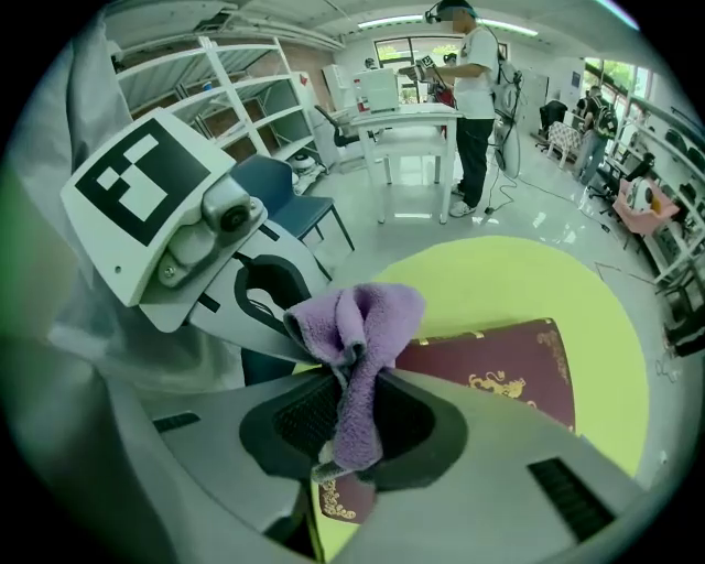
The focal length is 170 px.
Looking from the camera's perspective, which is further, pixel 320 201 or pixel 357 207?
pixel 357 207

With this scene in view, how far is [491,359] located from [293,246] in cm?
18.4

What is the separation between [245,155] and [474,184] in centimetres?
258.8

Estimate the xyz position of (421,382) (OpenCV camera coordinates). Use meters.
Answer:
(0.033, 0.051, 0.074)

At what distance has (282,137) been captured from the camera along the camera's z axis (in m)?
1.86

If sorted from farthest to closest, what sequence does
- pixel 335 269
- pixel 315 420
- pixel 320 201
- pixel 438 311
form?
pixel 335 269 > pixel 320 201 > pixel 438 311 > pixel 315 420

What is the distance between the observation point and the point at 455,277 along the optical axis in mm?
199

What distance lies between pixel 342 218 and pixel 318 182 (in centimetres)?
107.8

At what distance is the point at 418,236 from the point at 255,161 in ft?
4.19

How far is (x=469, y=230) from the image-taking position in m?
1.16

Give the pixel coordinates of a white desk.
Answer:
(413,122)

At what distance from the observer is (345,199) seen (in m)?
1.72

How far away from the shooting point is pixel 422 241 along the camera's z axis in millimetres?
1201

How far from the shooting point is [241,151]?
4.967 ft

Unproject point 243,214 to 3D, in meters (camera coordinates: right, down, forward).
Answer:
(-0.068, -0.042, 0.084)

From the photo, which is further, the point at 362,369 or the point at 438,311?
the point at 438,311

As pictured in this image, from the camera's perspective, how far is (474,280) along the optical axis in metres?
0.19

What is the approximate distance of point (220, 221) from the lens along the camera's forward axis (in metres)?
0.07
